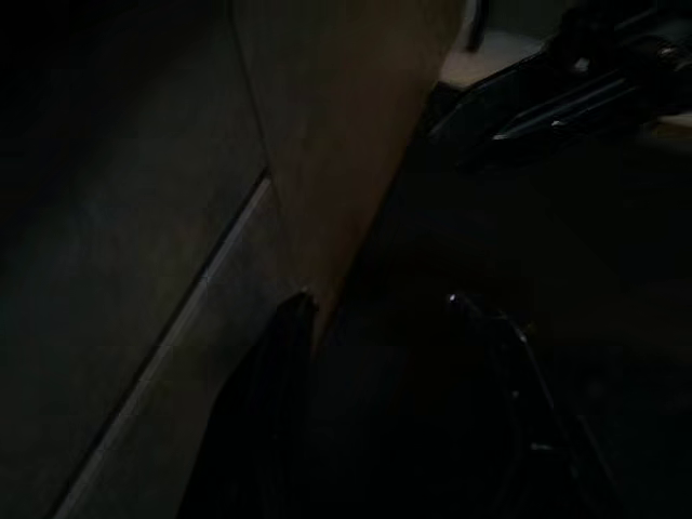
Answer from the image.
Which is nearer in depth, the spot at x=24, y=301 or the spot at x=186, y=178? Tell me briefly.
Looks like the spot at x=24, y=301.
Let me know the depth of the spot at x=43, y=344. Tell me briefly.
Close to 8 inches.
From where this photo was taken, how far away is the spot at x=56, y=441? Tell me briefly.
9 inches from the camera.
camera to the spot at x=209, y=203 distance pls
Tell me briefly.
I'd say 11 inches.
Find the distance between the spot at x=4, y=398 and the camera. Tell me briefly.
The camera is 7 inches from the spot at x=4, y=398.
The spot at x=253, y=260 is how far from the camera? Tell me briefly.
Approximately 16 inches.
